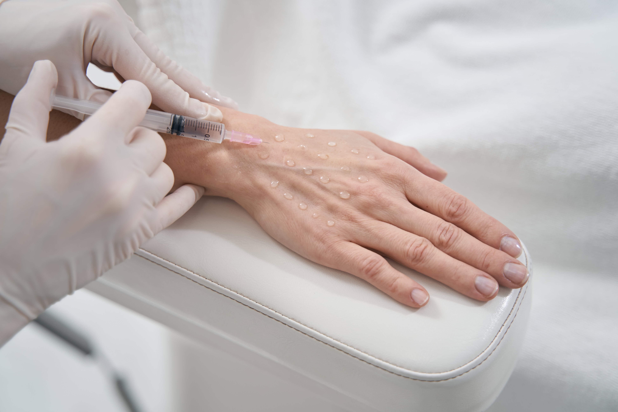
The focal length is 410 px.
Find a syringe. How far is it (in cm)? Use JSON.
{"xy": [165, 122], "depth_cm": 20.9}
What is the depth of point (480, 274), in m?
0.188
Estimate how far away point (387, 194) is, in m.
0.216
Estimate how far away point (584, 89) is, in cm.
24.4
